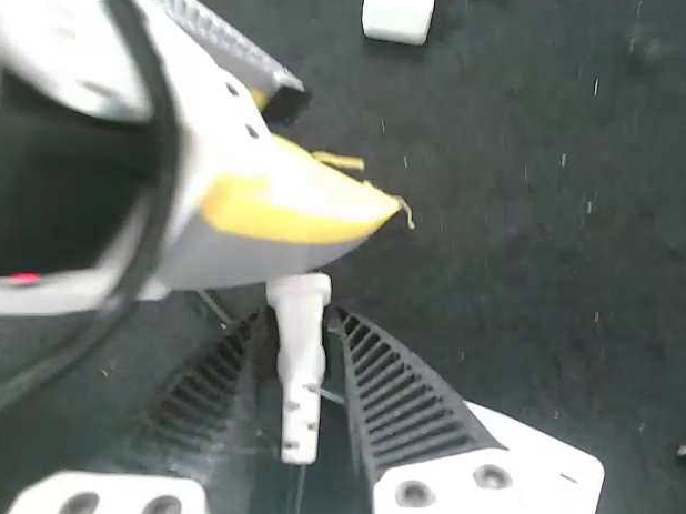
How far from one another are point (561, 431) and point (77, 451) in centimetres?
16.6

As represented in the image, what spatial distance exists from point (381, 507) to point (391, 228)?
14.1 centimetres

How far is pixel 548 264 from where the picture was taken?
201 millimetres

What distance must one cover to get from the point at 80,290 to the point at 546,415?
16.1 cm

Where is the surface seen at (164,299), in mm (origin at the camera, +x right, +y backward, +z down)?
(-67, -190, 16)

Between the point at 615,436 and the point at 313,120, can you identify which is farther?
the point at 313,120

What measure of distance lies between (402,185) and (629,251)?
95 millimetres

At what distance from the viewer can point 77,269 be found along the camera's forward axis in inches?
2.89

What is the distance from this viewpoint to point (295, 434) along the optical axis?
13.0cm

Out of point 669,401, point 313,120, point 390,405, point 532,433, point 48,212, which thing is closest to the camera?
point 48,212

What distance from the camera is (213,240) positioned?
0.08m

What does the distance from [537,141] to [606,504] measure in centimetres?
14.3

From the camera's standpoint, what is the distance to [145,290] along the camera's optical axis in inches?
3.13

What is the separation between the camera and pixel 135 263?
0.244ft

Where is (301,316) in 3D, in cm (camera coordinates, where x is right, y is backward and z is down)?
(-1.0, -12.2, 1.5)

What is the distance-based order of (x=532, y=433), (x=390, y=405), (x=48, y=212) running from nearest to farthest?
(x=48, y=212) < (x=390, y=405) < (x=532, y=433)

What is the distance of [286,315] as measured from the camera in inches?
4.80

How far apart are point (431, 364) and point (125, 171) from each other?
0.467 feet

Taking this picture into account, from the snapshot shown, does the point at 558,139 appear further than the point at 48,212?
Yes

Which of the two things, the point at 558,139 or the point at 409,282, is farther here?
the point at 558,139

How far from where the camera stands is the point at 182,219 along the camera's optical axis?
0.242ft

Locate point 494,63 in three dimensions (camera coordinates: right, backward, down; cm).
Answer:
(7.1, -23.7, -9.0)

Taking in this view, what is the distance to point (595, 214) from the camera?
0.689ft
